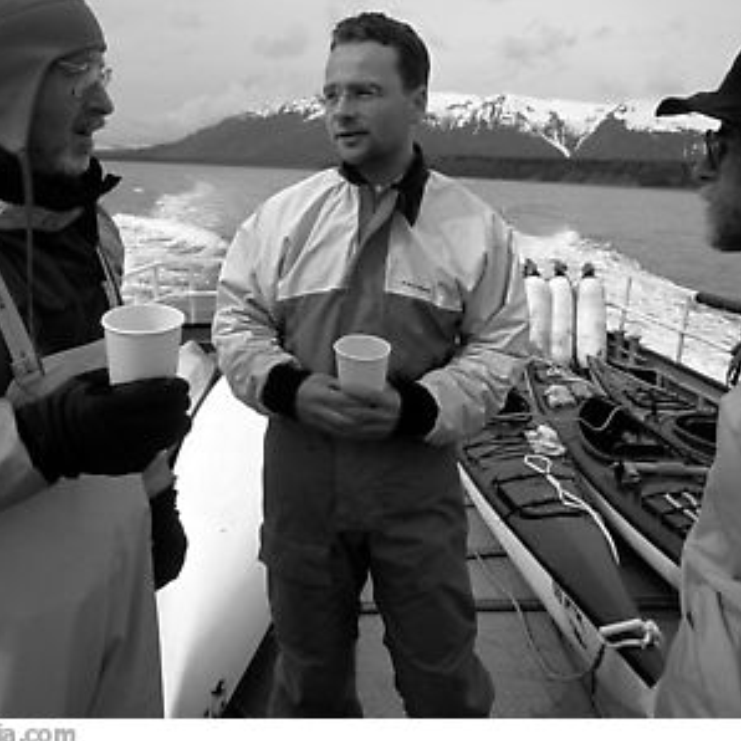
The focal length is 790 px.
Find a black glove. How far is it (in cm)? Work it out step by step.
Pixel: (103, 426)
Opposite edges: (21, 441), (187, 409)
Span in pixels = √((187 − 21)² + (441 − 409)²) = 169 px
Real span ≈ 18.6 cm
Distance = focal length × real span / span in pixels = 790 × 18.6 / 169 = 86.9 cm
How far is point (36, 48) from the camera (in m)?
0.912
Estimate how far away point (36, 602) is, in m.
0.926
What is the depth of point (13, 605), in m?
0.915
